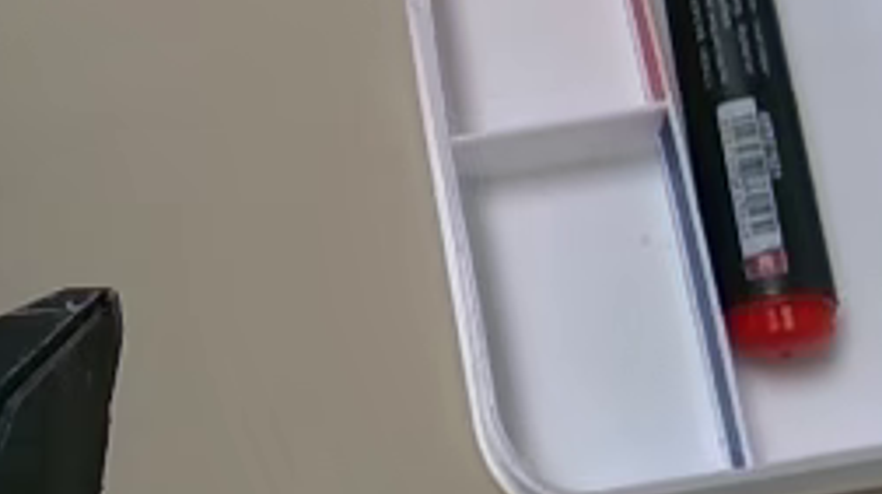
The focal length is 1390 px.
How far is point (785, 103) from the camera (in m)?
0.221
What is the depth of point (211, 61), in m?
0.248
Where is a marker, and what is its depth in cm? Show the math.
Location: (736, 99)
Opposite edges: (670, 36), (776, 14)
Size in the image = sqrt((776 - 670)^2 + (36 - 14)^2) = 108 px
Real size ≈ 1.8 cm
Distance from the camera = focal length * real size / size in the image = 1390 * 1.8 / 108 = 23.2 cm
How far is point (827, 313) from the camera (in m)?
0.212
